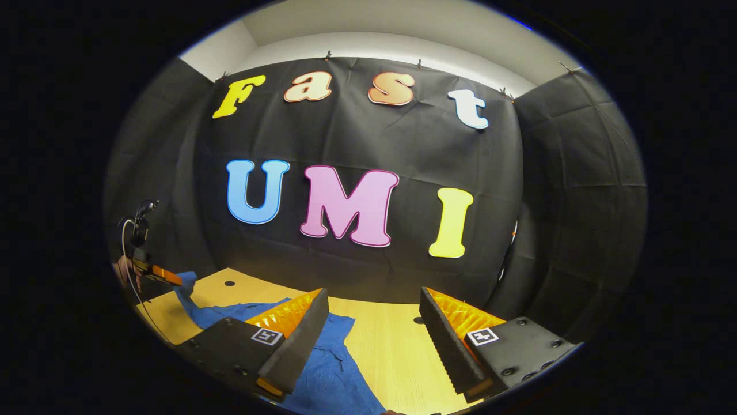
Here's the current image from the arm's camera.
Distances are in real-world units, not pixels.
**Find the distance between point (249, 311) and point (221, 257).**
about 17.0 inches

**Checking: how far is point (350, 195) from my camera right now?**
about 25.9 inches

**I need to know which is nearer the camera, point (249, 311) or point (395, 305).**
point (249, 311)

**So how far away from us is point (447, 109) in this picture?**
about 26.7 inches

